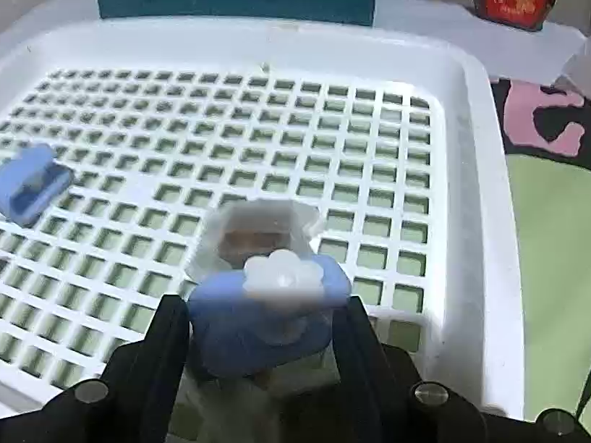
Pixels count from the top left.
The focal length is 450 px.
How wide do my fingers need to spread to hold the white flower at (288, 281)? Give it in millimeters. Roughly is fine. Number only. 19
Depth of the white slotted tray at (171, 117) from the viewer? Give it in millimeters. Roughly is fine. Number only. 240
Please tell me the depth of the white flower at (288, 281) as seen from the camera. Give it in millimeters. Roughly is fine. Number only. 108
